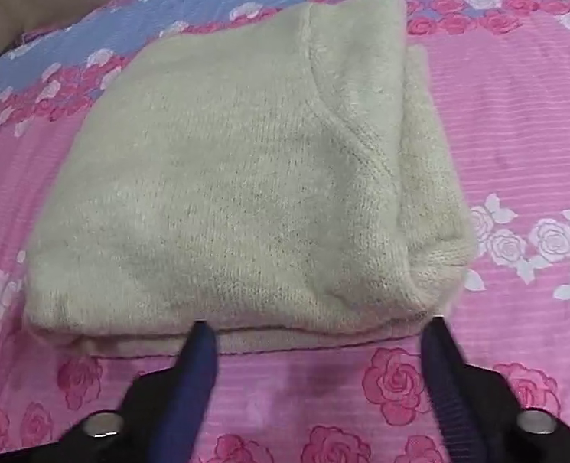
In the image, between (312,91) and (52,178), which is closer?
(312,91)

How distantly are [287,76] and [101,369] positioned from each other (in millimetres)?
209

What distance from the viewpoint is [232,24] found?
1.516 ft

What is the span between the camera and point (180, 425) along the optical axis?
0.090 m

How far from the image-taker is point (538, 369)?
195 mm

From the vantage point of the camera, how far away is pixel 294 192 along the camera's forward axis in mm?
220

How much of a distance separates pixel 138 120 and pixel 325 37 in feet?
0.418

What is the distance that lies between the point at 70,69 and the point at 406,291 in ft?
1.732

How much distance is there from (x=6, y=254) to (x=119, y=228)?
20.6 centimetres

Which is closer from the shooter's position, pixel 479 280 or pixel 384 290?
pixel 384 290

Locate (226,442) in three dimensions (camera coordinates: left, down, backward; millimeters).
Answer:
(30, 106, -221)

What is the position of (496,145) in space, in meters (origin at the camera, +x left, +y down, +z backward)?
(-0.132, -0.054, -0.274)

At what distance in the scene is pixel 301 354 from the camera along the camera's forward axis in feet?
0.778

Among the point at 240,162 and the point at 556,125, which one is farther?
the point at 556,125

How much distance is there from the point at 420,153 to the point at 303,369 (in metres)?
0.121

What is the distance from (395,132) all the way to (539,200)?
4.01 inches

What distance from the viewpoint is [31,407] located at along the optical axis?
0.264m

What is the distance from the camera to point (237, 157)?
0.784 feet

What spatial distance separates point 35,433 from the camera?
0.252 m

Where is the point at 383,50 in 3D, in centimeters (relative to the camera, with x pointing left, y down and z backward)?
(-5.4, -10.0, -24.6)

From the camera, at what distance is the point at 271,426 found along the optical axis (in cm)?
22.0

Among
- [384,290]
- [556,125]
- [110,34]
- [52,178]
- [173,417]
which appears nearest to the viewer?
[173,417]

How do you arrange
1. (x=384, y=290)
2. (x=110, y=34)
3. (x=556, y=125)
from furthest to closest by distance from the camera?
(x=110, y=34) > (x=556, y=125) > (x=384, y=290)
